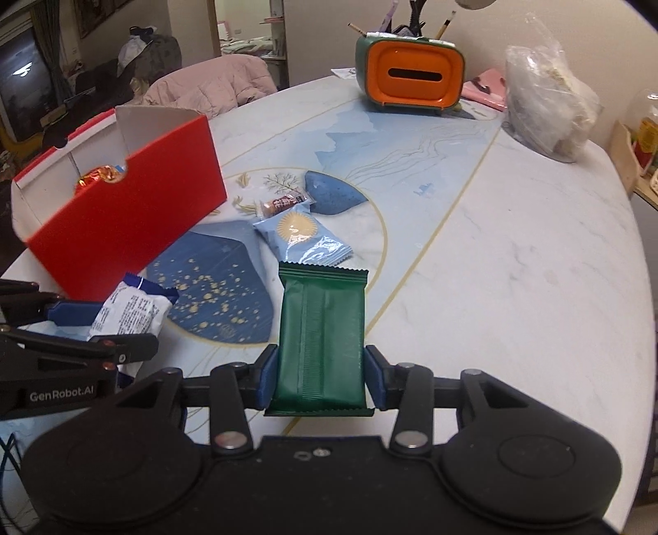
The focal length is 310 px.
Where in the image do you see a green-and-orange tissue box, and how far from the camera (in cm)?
(411, 78), 44.7 cm

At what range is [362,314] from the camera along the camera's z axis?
0.500 ft

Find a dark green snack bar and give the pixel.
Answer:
(321, 333)

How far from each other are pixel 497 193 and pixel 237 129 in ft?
1.399

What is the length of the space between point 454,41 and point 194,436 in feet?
3.603

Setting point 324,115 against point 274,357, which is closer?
point 274,357

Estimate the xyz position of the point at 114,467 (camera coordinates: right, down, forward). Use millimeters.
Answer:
(-40, 36, 40)

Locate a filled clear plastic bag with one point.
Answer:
[547, 107]

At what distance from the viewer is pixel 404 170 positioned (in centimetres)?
36.7

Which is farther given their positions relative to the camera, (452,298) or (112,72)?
(112,72)

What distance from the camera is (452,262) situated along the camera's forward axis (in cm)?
26.6

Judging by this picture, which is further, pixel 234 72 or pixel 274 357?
pixel 234 72

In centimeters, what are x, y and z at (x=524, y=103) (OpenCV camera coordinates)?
(36.8, -32.5, 40.1)

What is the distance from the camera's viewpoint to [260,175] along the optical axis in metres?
0.367

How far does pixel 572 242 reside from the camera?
28.1cm

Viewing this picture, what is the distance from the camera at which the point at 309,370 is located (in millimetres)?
134

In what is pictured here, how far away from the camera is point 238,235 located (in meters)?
0.296

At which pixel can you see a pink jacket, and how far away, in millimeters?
[210,89], 860 millimeters

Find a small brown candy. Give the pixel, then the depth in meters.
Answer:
(282, 205), 0.302 meters

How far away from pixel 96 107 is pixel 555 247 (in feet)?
7.188

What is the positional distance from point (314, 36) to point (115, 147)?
964 mm

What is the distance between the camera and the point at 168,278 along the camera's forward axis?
0.264 m
